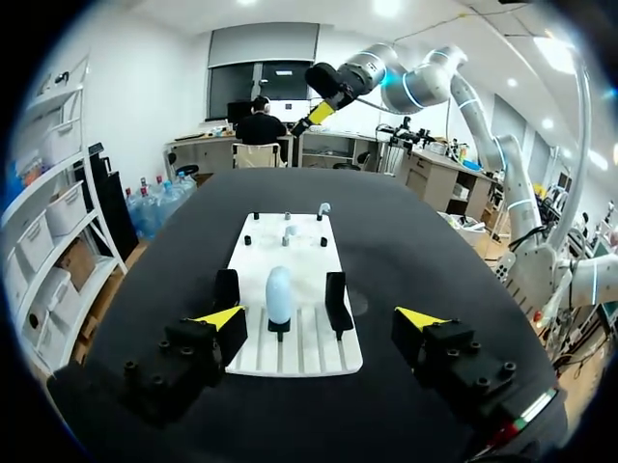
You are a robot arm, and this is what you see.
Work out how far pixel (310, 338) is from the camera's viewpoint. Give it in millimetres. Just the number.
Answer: 187
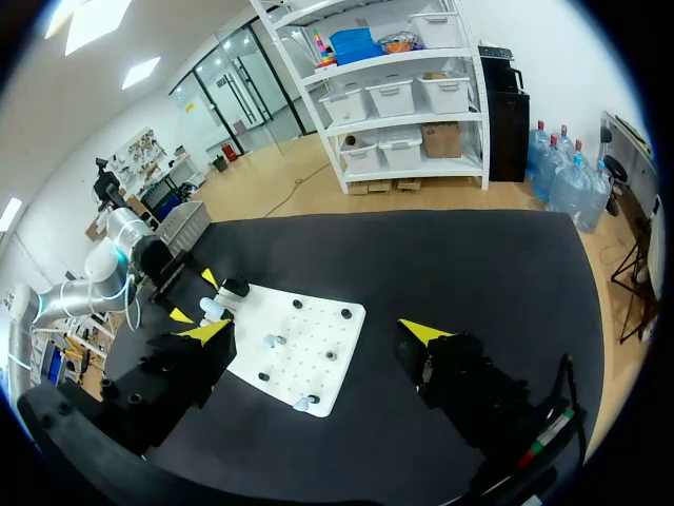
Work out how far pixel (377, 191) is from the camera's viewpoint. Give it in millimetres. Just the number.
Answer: 1698
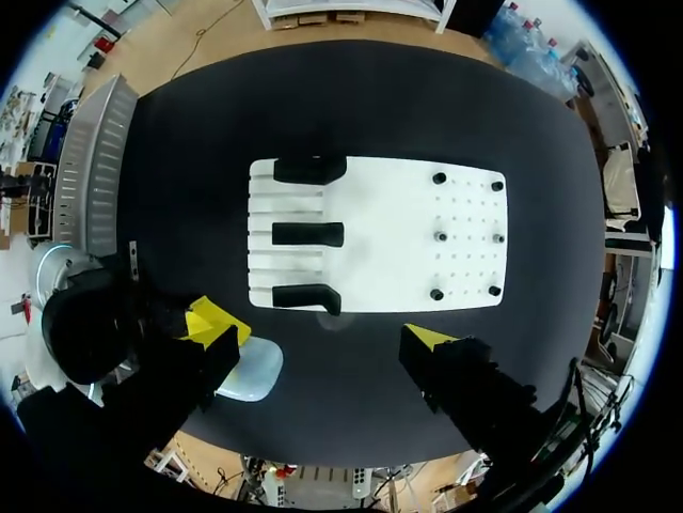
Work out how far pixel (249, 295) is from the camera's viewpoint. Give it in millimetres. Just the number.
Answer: 238
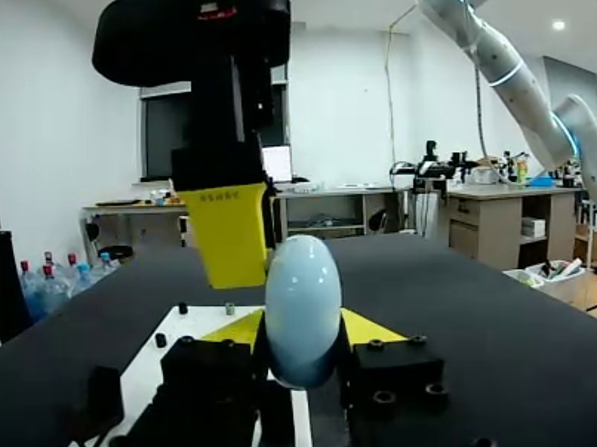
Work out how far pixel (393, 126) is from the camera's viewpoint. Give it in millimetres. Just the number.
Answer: 2810
